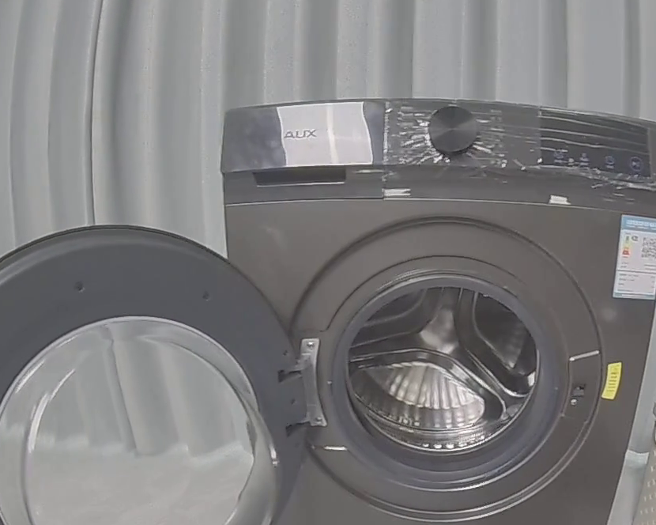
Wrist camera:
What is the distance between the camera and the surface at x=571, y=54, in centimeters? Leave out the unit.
96.7
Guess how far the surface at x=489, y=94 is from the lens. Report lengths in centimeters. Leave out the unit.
99.7
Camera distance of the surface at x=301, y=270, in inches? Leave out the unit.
22.1
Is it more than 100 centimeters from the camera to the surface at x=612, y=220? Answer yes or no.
No.
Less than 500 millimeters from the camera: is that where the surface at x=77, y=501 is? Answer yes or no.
No.
